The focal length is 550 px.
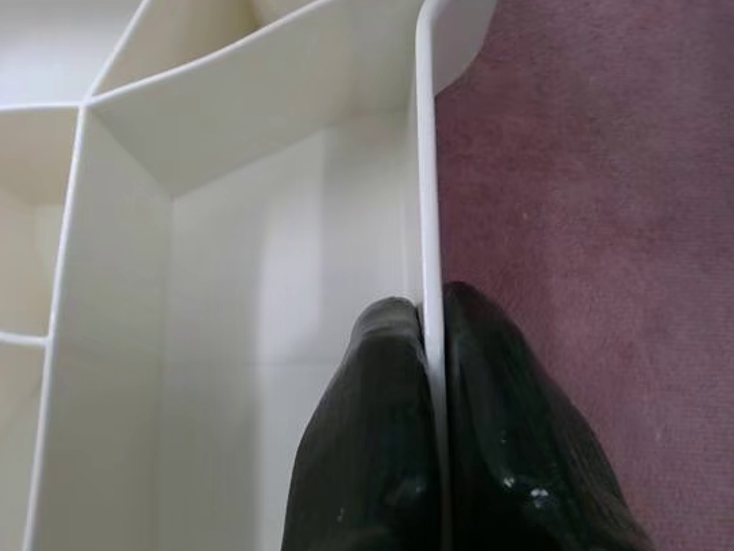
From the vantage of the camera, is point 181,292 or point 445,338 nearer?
point 445,338

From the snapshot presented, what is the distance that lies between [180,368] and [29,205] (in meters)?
0.09

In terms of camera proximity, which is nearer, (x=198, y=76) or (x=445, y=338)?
(x=445, y=338)

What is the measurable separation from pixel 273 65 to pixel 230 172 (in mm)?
42

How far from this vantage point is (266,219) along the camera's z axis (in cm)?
16.1

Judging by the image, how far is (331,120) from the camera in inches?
6.42

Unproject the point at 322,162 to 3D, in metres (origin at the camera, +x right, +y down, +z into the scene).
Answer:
(-0.013, -0.033, 0.163)

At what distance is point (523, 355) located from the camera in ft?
0.23

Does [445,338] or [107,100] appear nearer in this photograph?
[445,338]

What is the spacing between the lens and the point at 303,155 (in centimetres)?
16.4

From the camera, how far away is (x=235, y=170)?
16.5 cm

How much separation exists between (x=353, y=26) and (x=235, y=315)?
0.265ft

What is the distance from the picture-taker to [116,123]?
13.7 centimetres

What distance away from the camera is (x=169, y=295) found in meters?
0.16

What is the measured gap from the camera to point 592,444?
0.07 m

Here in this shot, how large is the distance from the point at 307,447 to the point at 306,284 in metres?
0.09

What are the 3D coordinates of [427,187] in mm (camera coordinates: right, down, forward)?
(10, -14, 86)

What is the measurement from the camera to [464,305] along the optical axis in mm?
78

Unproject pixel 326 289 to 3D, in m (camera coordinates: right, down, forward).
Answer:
(-0.011, 0.004, 0.153)

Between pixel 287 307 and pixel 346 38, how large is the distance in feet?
0.23

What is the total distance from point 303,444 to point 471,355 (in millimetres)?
24
